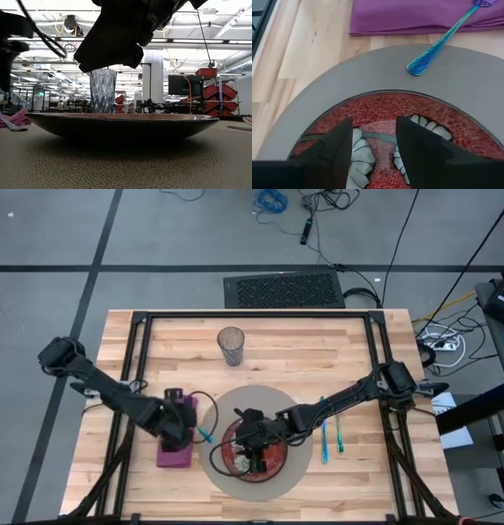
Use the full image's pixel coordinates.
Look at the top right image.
Checking alignment with the red patterned plate seen at [387, 106]: does the arm go left or right? Right, as far as I can tell.
what's the forward distance to the red patterned plate seen at [387, 106] from the fingertips along the gripper's pointing direction Approx. 7.2 cm.
